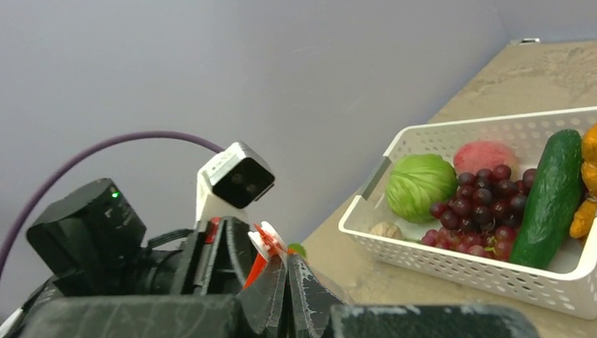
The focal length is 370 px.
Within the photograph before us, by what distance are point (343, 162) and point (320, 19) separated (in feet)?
0.855

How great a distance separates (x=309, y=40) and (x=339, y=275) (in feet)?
1.289

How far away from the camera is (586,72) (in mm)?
546

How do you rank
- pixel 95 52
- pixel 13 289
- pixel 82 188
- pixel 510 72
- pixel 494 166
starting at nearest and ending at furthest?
1. pixel 82 188
2. pixel 494 166
3. pixel 95 52
4. pixel 13 289
5. pixel 510 72

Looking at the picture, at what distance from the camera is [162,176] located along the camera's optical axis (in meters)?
0.608

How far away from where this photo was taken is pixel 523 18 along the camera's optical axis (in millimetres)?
692

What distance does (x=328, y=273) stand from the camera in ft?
1.932

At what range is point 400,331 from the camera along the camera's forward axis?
0.104 ft

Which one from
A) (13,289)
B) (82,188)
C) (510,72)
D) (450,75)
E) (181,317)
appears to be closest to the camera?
(181,317)

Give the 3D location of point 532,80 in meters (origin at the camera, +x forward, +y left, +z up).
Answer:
(0.610, -0.390, 0.147)

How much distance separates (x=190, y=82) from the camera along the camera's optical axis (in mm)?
585

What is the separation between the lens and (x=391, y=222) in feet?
1.731

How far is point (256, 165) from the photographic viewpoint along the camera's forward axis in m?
0.288

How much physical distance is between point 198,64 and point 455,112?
469mm

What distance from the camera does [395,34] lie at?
67.4 cm

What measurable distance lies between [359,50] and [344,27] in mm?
49

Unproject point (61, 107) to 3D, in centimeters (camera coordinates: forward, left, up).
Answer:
(53.6, 35.3, 9.2)

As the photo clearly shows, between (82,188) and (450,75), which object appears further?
(450,75)

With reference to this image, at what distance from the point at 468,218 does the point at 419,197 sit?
0.070m

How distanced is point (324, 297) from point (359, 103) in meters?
0.625

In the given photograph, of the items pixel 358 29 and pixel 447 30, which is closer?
pixel 358 29

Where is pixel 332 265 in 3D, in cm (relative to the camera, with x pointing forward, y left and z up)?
(59.7, -5.5, -15.7)

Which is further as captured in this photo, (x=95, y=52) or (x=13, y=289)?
(x=13, y=289)
